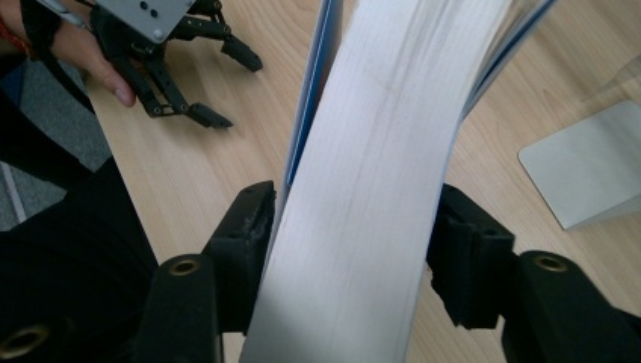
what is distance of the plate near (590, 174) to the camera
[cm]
Approximately 30.9 cm.
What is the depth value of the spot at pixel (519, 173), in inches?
Estimated at 12.3 in.
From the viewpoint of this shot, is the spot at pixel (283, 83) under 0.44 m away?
yes
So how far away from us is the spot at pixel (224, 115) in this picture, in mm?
Looks like 336 mm.
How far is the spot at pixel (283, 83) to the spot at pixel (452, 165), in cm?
It comes to 18.9 cm.
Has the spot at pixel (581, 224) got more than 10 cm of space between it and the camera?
yes
